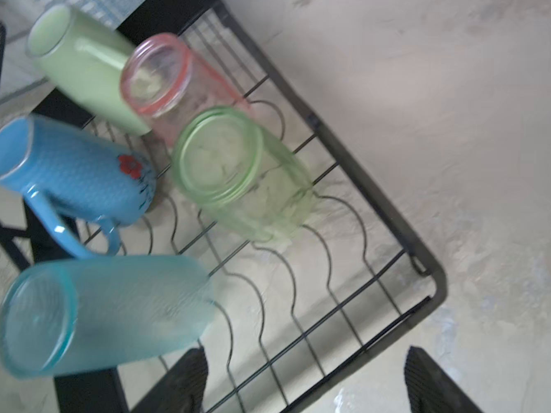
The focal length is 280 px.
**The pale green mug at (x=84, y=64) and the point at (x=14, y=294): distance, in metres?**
0.197

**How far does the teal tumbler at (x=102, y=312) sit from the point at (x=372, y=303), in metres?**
0.190

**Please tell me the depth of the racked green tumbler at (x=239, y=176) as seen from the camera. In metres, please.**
0.178

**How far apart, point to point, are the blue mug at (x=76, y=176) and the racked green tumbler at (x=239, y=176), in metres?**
0.166

